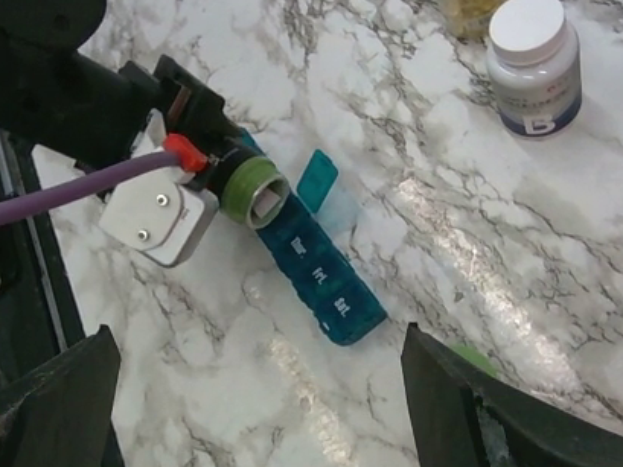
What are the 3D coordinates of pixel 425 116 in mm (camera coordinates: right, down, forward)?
(82, -84, 444)

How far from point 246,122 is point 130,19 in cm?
23.1

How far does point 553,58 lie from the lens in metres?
0.338

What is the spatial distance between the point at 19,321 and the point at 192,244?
0.331 metres

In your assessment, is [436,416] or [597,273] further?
[597,273]

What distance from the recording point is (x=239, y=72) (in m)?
0.542

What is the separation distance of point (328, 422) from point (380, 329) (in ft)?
0.229

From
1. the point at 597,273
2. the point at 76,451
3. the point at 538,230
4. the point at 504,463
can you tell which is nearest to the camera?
the point at 504,463

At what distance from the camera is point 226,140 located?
41.2 cm

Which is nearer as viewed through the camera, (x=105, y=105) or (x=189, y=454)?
(x=105, y=105)

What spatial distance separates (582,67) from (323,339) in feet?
0.819

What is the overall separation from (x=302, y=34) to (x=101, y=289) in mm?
283

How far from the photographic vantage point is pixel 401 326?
1.281 feet

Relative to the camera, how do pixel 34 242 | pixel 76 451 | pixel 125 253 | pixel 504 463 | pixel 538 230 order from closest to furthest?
pixel 504 463
pixel 76 451
pixel 538 230
pixel 125 253
pixel 34 242

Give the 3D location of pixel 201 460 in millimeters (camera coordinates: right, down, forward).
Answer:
(-78, 161, 412)

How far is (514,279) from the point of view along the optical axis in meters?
0.373

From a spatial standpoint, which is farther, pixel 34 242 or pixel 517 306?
pixel 34 242

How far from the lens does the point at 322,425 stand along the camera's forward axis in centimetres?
38.6

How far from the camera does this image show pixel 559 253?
1.205ft

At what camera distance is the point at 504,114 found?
1.291 ft

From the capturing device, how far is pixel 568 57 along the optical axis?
13.41 inches

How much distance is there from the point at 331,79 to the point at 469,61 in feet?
0.360

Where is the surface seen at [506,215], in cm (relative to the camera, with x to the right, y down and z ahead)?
(12.4, -1.1, 39.0)
